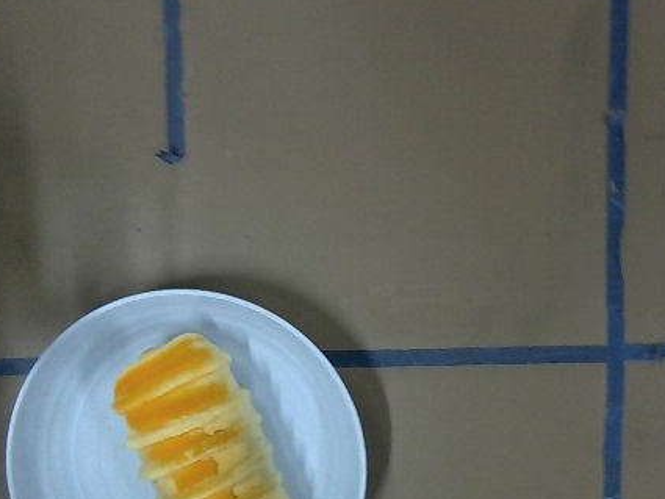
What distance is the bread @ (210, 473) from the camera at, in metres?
0.379 metres.

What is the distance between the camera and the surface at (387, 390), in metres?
0.413 metres.

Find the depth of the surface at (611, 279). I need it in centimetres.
39.6 centimetres.

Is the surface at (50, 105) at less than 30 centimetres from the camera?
No.

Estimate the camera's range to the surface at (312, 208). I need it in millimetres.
412 millimetres.

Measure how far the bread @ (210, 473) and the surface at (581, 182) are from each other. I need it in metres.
0.253 metres.

